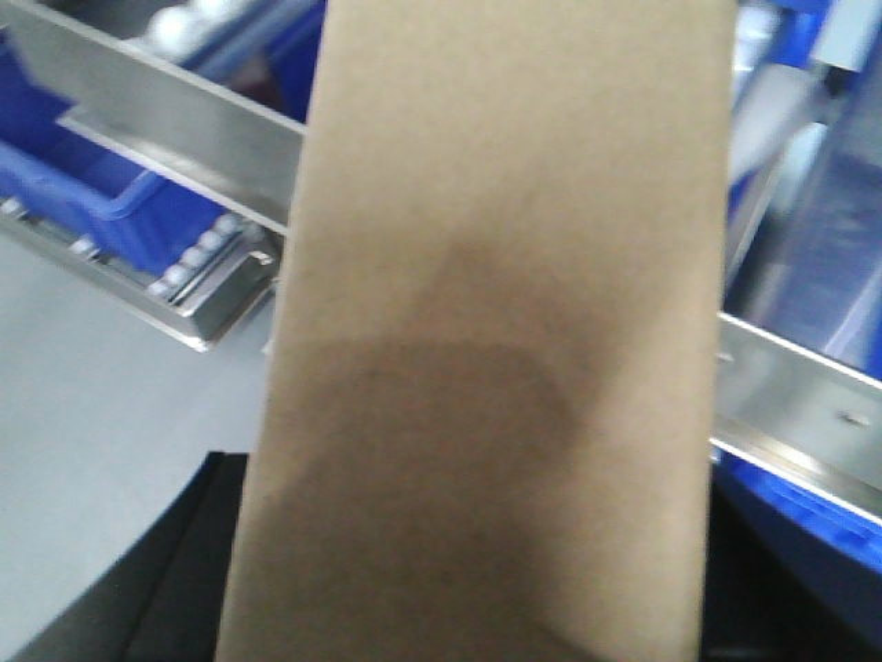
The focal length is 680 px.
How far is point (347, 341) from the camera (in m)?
0.08
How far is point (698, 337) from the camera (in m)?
0.08
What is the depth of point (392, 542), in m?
0.08
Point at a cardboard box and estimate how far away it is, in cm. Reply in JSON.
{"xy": [510, 275], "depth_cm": 7.9}
